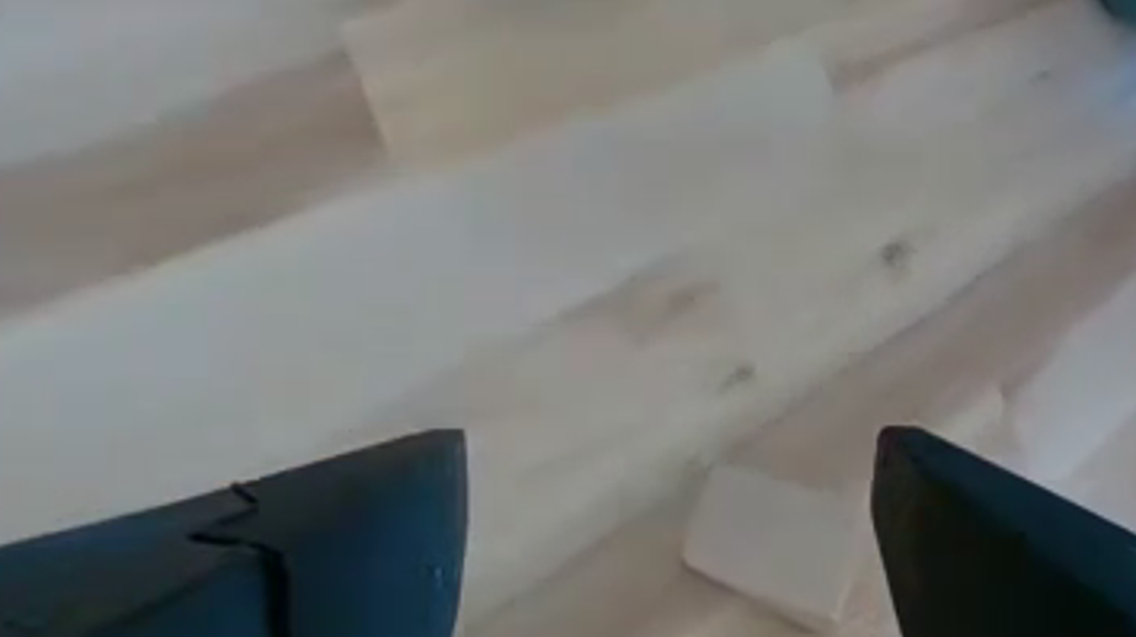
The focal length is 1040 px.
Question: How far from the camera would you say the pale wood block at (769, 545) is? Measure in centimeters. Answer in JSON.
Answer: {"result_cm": 26.1}

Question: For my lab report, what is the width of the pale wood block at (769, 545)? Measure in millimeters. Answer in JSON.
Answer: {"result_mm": 30}

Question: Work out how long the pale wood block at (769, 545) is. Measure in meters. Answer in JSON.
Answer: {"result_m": 0.042}

